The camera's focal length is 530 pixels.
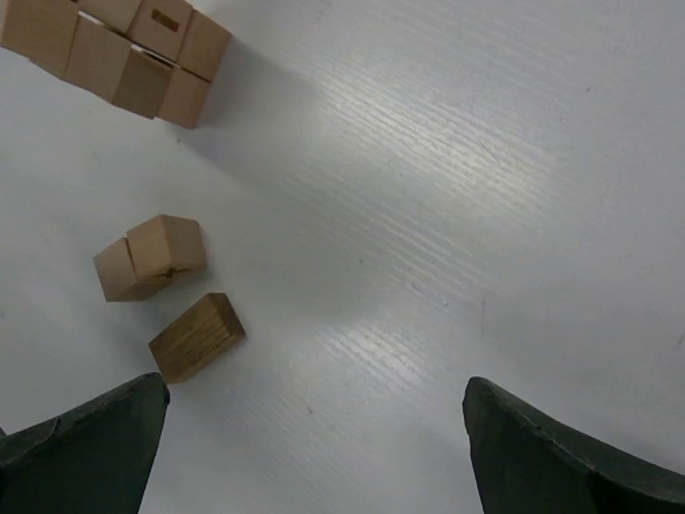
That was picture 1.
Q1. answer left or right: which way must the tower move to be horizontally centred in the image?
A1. right

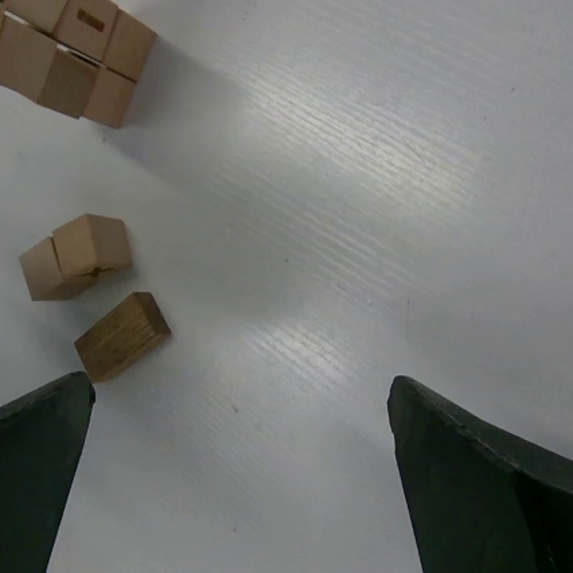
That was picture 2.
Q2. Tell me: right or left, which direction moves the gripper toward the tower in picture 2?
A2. left

